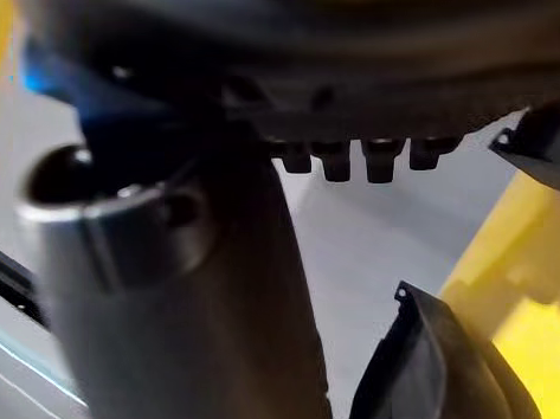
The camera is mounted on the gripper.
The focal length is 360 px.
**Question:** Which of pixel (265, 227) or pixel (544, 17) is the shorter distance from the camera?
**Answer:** Pixel (544, 17), I think.

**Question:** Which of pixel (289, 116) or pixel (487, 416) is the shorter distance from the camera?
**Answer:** Pixel (289, 116), I think.

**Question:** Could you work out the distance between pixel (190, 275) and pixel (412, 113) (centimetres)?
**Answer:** Close to 4.6 cm.

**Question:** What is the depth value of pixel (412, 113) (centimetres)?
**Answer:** Somewhere near 6.2 cm.

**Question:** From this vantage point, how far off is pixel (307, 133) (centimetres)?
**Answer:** Its depth is about 7.1 cm.

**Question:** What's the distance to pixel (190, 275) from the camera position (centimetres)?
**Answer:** Somewhere near 5.3 cm.

